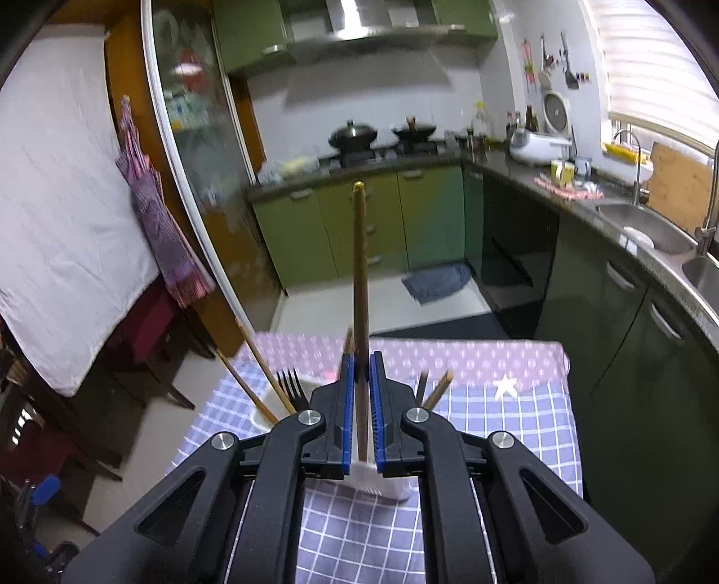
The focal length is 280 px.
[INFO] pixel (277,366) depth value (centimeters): 47.8
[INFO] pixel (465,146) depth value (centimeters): 152.9
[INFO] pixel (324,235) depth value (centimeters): 168.1
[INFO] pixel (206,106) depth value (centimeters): 105.4
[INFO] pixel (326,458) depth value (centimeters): 6.7
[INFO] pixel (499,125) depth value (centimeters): 147.6
